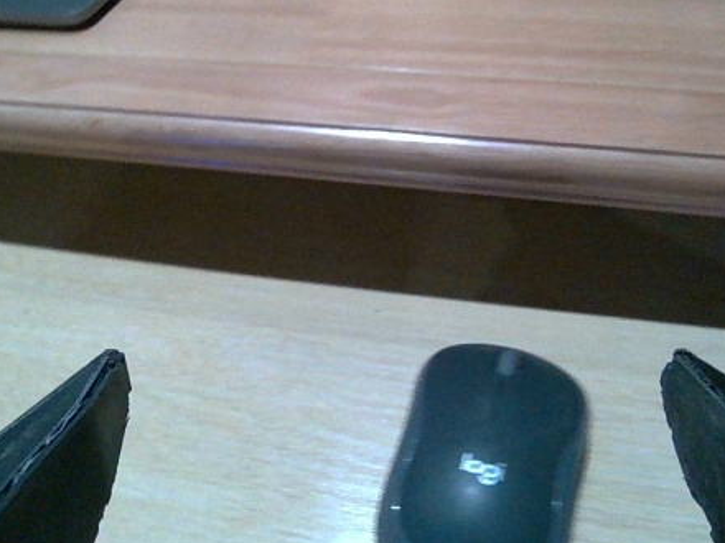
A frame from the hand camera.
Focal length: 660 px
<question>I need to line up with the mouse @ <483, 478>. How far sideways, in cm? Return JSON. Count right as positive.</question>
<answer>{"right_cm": 3.6}</answer>
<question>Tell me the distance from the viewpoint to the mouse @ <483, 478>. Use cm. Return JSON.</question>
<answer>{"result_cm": 19.6}</answer>
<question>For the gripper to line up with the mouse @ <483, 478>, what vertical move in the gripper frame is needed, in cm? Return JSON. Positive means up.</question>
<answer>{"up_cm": -9.3}</answer>
